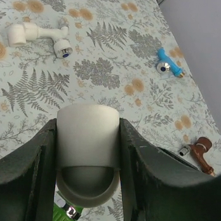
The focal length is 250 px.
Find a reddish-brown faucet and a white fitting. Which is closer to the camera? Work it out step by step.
Reddish-brown faucet: pixel (201, 153), depth ≈ 64.5 cm
White fitting: pixel (87, 131), depth ≈ 12.4 cm
Depths: 12.4 < 64.5
Closer: white fitting
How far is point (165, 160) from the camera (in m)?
0.09
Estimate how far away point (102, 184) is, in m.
0.12
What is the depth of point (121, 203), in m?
0.49
